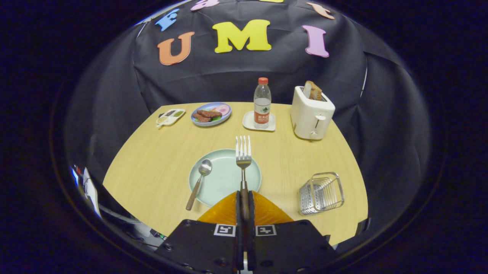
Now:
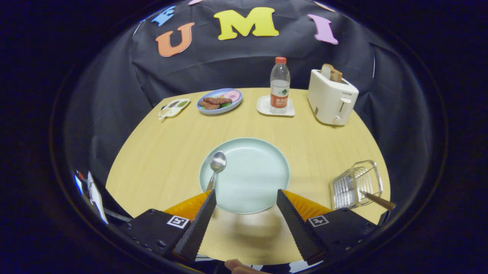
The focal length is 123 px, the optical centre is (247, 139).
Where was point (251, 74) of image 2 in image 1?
[242, 88]
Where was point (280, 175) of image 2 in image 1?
[254, 180]
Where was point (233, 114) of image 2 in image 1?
[222, 127]
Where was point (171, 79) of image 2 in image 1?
[169, 87]
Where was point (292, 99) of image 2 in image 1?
[275, 114]
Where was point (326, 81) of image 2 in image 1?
[304, 99]
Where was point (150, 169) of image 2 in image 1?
[147, 171]
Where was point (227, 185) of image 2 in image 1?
[211, 187]
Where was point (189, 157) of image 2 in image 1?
[182, 162]
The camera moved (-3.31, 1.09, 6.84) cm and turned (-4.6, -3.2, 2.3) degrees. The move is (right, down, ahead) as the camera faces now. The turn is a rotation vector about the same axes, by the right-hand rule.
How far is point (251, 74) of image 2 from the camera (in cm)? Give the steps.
Same point in image 1: (242, 88)
Lens distortion: too large to triangulate
Depth ≈ 67.1 cm
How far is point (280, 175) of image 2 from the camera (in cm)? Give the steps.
Same point in image 1: (254, 180)
Lens distortion: too large to triangulate
Depth ≈ 26.5 cm
